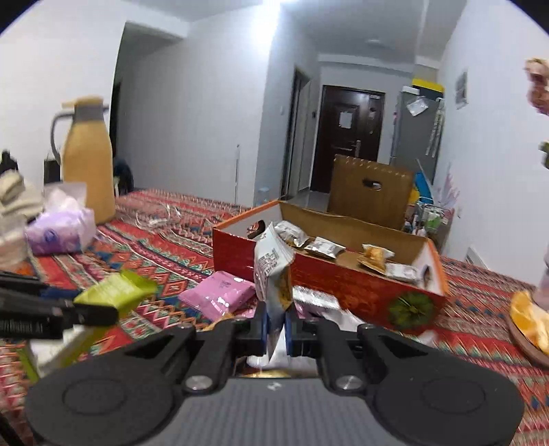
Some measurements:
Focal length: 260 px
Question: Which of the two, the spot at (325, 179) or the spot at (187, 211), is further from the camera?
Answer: The spot at (325, 179)

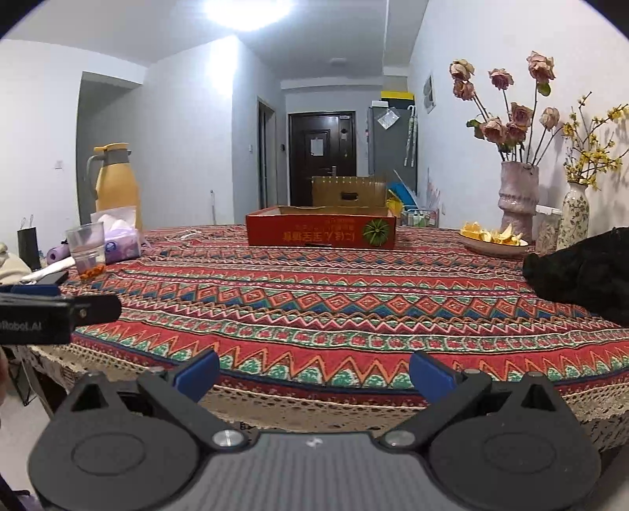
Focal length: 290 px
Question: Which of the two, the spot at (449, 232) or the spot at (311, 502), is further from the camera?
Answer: The spot at (449, 232)

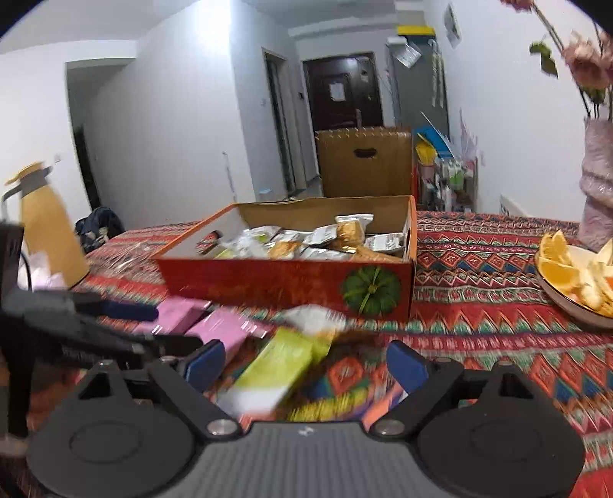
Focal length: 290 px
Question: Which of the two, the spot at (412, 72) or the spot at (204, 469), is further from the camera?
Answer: The spot at (412, 72)

